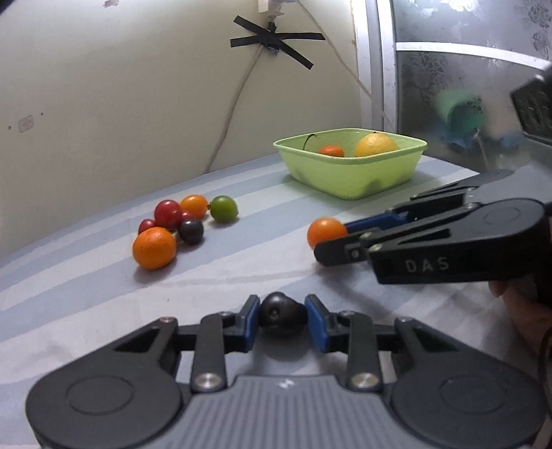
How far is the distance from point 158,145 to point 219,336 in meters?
0.457

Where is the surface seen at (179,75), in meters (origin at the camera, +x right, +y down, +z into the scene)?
(-0.181, -0.278, 0.414)

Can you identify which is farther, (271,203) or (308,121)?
(308,121)

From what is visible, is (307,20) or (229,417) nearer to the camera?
(229,417)

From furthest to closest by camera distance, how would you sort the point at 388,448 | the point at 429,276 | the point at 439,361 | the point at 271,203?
1. the point at 271,203
2. the point at 429,276
3. the point at 439,361
4. the point at 388,448

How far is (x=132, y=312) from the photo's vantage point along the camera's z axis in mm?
180

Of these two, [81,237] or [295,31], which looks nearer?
[81,237]

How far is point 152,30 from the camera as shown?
0.349m

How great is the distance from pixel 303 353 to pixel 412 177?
31.3 cm

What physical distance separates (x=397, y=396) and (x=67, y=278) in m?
0.320

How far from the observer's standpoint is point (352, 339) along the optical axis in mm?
82

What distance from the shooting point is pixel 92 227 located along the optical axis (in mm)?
352

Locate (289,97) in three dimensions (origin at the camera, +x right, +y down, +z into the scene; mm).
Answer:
(28, -282, 545)

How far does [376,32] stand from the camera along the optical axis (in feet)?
1.703

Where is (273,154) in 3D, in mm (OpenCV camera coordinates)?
(-6, -155, 579)

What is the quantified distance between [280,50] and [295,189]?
358 mm

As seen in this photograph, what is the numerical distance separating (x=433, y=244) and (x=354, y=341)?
0.048 m

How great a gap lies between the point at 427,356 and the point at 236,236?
217mm

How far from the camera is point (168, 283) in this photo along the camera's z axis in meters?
0.207

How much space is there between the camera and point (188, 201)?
0.955ft

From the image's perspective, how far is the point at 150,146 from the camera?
1.449 feet

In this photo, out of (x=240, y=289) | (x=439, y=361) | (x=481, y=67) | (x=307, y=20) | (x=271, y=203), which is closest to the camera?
(x=439, y=361)

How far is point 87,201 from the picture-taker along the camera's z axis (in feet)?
1.342
